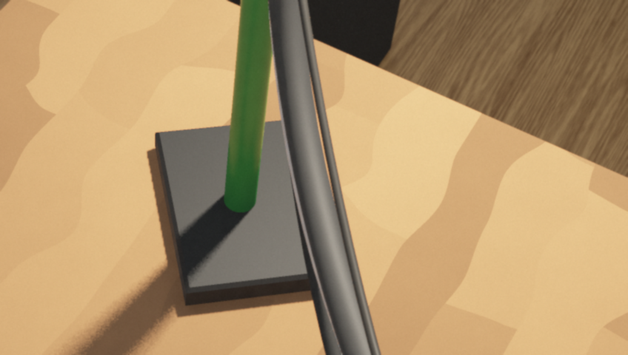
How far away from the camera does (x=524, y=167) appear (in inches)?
32.18

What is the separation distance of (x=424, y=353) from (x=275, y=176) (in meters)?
0.125

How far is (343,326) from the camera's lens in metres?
0.533

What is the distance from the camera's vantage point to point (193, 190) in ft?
2.508

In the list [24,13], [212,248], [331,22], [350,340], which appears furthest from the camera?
[331,22]

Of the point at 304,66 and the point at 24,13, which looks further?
the point at 24,13

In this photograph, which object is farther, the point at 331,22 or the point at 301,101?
the point at 331,22

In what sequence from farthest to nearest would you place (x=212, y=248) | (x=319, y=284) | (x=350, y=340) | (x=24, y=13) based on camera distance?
(x=24, y=13)
(x=212, y=248)
(x=319, y=284)
(x=350, y=340)

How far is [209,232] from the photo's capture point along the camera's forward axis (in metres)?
0.748

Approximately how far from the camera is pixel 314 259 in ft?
1.843

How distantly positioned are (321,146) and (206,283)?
0.166 m

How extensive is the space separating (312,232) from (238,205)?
0.633 ft

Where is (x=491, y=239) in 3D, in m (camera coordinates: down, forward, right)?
(0.033, 0.783, 0.095)

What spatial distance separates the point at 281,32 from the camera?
593 millimetres

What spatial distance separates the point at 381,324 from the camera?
29.19 inches

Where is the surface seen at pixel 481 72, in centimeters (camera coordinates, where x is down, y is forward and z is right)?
(-15.4, 214.1, 24.6)

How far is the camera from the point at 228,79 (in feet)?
2.746

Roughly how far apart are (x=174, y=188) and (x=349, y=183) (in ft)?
0.322

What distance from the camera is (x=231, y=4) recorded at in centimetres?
87.5

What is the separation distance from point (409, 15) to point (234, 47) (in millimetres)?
1371

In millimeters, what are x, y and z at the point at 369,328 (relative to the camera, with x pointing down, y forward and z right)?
(53, 512, 20)

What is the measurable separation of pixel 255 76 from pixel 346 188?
0.136 metres
